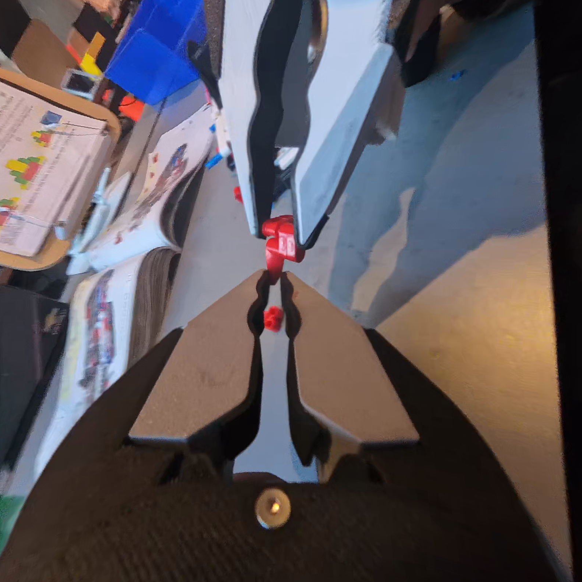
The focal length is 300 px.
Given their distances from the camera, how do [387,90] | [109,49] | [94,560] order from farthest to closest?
[109,49], [387,90], [94,560]

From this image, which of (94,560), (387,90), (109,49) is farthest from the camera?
(109,49)

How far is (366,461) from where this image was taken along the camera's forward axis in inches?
2.38

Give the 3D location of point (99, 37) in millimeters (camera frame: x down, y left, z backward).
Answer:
(-1714, 1313, -2018)

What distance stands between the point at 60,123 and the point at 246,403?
2.189 feet

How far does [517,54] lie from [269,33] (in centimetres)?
13.2

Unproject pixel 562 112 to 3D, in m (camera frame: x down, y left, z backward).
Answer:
(-0.075, -0.115, -0.136)

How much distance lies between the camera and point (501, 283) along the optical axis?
12.4 cm

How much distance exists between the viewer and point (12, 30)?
1.413 metres

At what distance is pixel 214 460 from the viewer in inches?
2.65

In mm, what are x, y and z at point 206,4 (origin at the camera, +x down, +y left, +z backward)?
(-114, 34, -122)

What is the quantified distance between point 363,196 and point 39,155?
0.568 meters

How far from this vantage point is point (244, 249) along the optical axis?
0.810 ft

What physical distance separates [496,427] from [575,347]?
37 millimetres

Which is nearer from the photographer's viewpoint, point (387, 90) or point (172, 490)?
point (172, 490)

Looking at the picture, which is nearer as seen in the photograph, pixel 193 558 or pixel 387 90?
pixel 193 558

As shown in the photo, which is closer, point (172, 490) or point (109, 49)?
point (172, 490)

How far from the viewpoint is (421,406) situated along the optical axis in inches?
2.83

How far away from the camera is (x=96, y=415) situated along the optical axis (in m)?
0.066

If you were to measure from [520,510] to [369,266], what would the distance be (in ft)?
0.405

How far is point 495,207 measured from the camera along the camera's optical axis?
137mm

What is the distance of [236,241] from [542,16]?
8.67 inches

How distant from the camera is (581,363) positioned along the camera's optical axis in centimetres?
10.2
